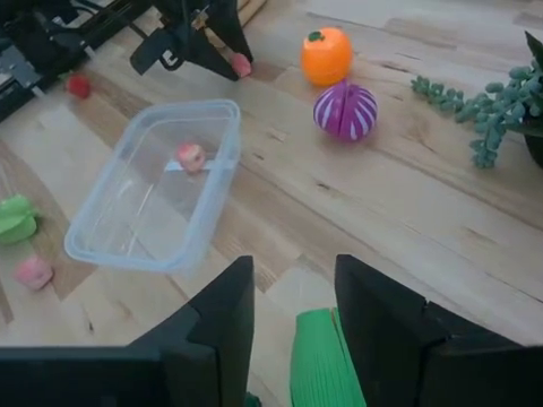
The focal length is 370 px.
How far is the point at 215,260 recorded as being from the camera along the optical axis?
0.31 m

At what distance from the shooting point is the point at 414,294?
0.08 metres

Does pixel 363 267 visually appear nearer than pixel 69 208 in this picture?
Yes

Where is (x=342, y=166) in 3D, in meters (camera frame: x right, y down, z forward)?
(0.062, -0.032, 0.327)

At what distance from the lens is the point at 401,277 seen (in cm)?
25.8

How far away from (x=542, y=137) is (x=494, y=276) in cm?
9.3

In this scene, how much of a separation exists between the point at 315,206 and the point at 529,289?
0.16m

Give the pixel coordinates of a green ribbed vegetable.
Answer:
[325, 364]

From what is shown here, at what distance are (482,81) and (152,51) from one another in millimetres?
312

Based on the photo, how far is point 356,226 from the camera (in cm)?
29.0

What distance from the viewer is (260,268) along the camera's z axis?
11.57 inches

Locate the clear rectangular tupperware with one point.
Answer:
(156, 180)

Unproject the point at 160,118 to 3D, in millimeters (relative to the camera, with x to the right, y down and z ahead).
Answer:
(-114, -87, 372)

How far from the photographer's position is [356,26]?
1.434 feet

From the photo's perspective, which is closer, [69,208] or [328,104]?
[328,104]

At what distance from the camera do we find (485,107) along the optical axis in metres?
0.29

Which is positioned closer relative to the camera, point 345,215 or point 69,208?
point 345,215

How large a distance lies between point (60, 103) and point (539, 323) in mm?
625

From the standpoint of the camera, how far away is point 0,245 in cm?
40.3
